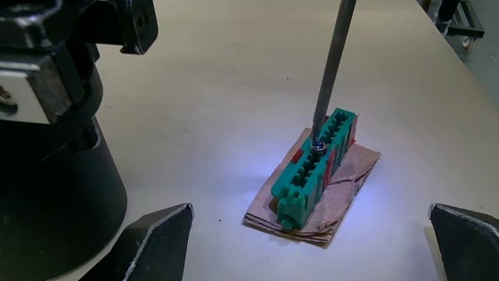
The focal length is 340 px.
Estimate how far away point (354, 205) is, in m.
0.115
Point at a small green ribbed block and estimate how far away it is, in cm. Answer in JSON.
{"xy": [299, 185], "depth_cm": 10.2}
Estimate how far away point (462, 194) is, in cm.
11.8
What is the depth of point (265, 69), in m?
0.169
